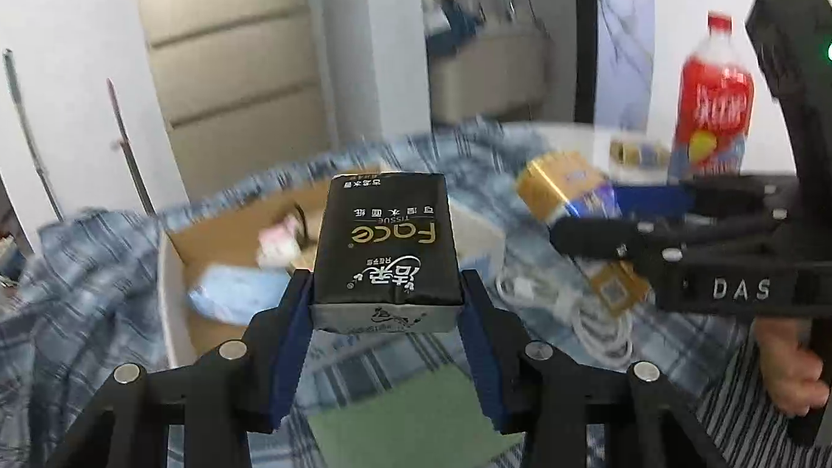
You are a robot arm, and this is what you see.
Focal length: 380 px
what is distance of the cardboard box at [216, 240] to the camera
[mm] It's 330 mm away.
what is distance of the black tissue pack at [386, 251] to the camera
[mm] It's 119 mm away.
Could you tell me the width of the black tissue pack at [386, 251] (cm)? roughly 4.5 cm
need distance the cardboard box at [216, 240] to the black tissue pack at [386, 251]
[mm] Around 269 mm, point to point.
